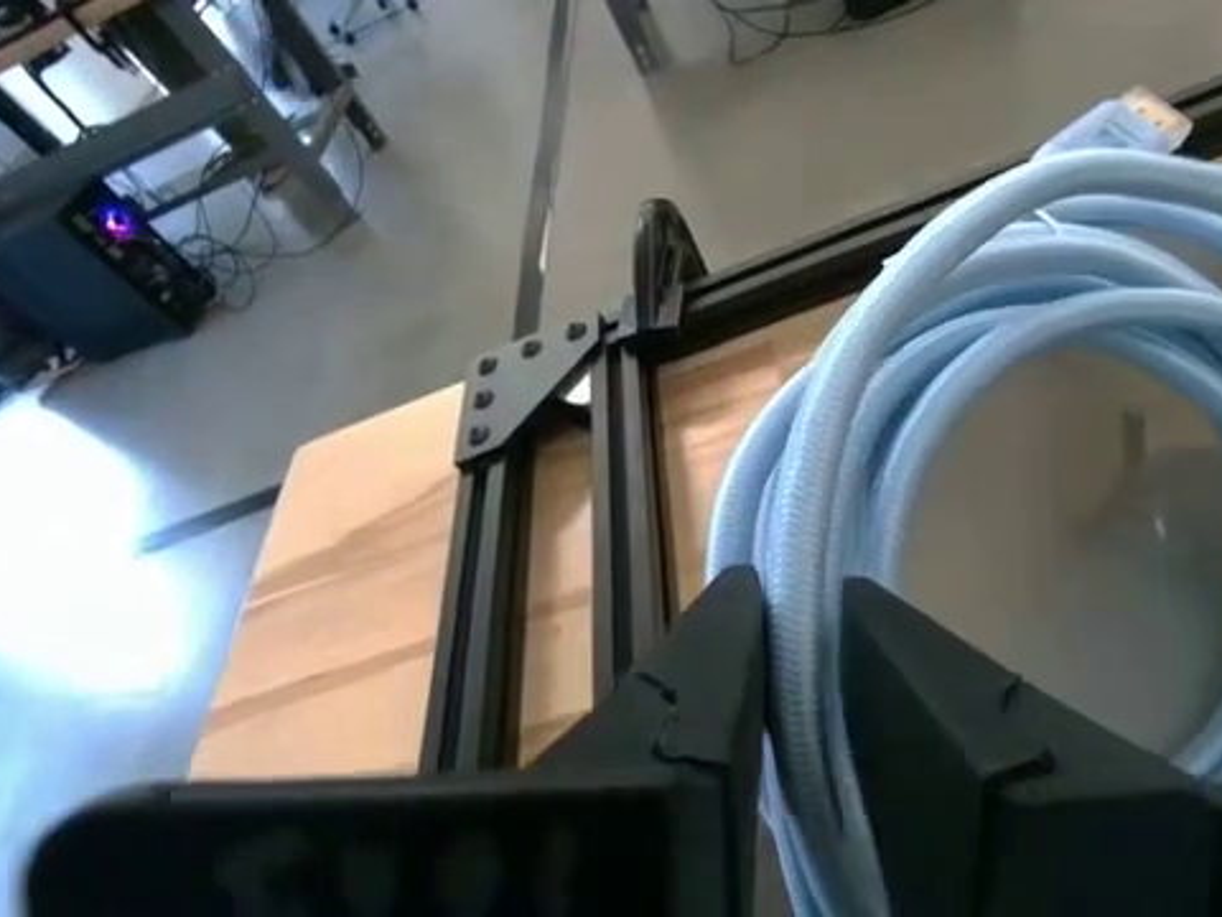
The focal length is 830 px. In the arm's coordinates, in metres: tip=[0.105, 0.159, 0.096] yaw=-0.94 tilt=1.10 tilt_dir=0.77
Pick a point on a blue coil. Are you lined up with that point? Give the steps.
Blue coil: pixel (800, 574)
Where the gripper would land if lowered straight down: (804, 610)
Gap right in the image ≈ 0.001 m
Gap up in the image ≈ 0.001 m
Image right, in the arm's axes = (cos(yaw), sin(yaw)) = (cos(-0.94), sin(-0.94)) = (0.590, -0.808)
Image up, in the arm's axes = (-sin(yaw), cos(yaw)) = (0.808, 0.590)
Move = gap right × image right + gap up × image up = 0.001 × (0.590, -0.808) + 0.001 × (0.808, 0.590) = (0.001, 0.000) m
Goal = tip + move = (0.105, 0.159) + (0.001, 0.000) = (0.106, 0.159) m
Length of the move = √(0.001² + 0.000²) = 0.001 m
Lined up (within 0.02 m)? 0.001 < 0.02, so yes
